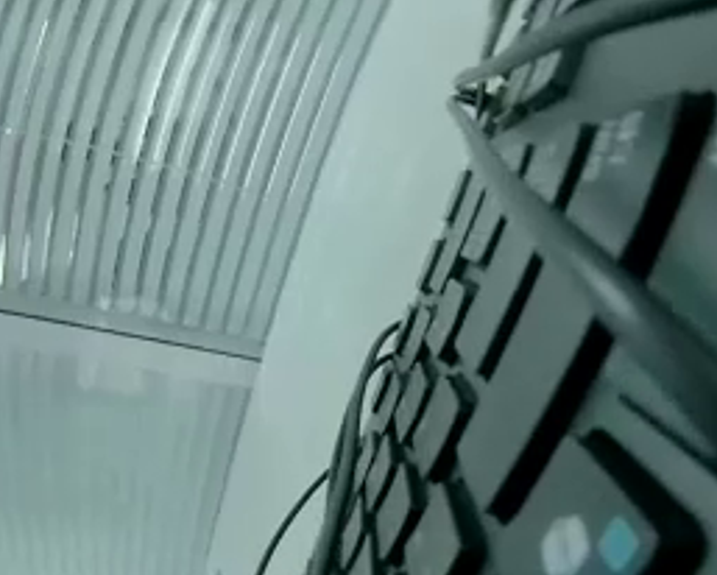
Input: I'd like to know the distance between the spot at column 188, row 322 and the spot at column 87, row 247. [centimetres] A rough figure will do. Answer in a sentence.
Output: The segment joining the spot at column 188, row 322 and the spot at column 87, row 247 has a length of 12 cm.
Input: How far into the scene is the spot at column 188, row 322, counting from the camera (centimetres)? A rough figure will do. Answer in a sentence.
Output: The spot at column 188, row 322 has a depth from the camera of 41 cm.
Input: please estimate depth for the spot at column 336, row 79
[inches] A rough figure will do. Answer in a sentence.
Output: The spot at column 336, row 79 lies at roughly 15 in from the camera.
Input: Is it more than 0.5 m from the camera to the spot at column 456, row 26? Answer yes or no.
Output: no
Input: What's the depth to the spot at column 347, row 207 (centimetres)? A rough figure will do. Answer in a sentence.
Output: The estimated depth of the spot at column 347, row 207 from the camera is 29 cm.
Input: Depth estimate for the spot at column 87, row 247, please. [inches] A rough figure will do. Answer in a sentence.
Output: The estimated depth of the spot at column 87, row 247 from the camera is 14 in.
